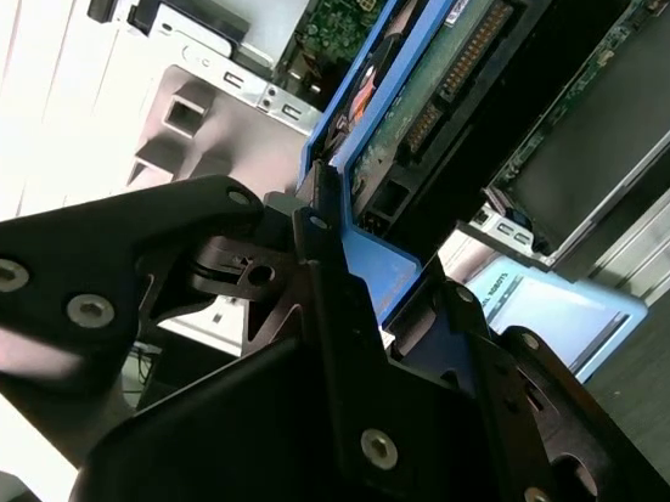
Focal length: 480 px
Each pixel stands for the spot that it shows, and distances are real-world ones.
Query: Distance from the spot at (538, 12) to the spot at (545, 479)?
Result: My estimate is 10.1 cm.
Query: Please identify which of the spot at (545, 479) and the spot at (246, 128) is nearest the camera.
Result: Closer: the spot at (545, 479)
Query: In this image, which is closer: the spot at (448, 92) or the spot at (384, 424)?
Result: The spot at (384, 424), I think.
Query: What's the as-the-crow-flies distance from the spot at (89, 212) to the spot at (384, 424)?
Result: Best guess: 6.1 cm.
